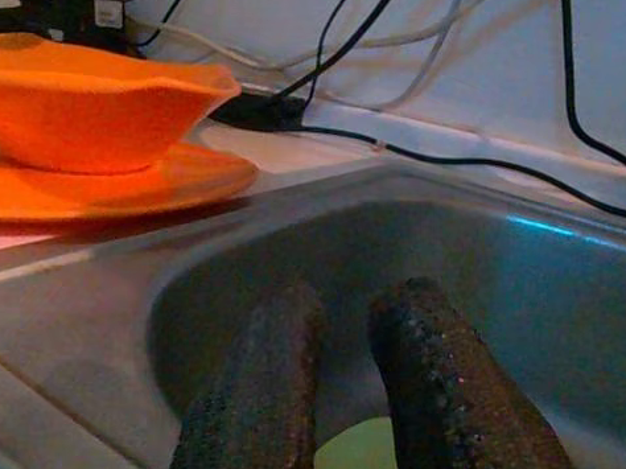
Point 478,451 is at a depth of 5.9 cm.
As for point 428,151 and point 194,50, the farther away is point 194,50.
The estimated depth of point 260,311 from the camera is 8.8 cm.
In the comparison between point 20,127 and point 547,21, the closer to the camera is point 20,127.
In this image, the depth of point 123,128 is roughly 28.4 cm.
